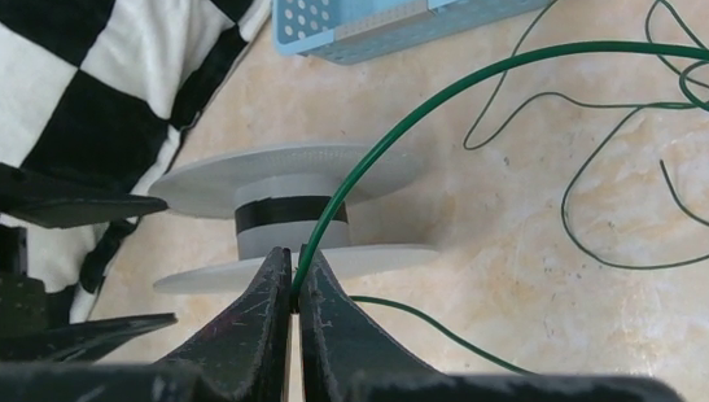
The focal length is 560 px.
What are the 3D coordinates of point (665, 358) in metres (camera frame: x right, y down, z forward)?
(0.187, 0.094, 0.354)

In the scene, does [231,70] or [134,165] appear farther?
[134,165]

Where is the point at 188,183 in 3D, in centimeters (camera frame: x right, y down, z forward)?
(-10.8, -1.1, 35.8)

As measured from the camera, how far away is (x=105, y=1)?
1.750 feet

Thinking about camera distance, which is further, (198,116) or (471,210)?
(198,116)

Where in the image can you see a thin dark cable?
(541, 56)

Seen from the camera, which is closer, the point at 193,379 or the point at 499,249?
the point at 193,379

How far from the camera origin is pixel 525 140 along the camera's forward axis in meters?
0.415

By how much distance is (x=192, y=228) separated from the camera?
635mm

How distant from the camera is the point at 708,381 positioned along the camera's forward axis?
0.341 metres

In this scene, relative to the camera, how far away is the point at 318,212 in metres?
0.382

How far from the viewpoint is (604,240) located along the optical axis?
0.379 m

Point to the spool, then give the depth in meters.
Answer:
(288, 228), 0.377 meters

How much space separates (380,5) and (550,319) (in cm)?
29.4

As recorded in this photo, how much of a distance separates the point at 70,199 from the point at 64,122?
1.145 feet

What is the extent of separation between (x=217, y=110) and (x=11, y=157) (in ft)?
0.748

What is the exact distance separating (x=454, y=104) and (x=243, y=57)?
26.9 cm

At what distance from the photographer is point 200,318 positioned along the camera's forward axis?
61.4 centimetres

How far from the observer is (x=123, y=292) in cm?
71.0
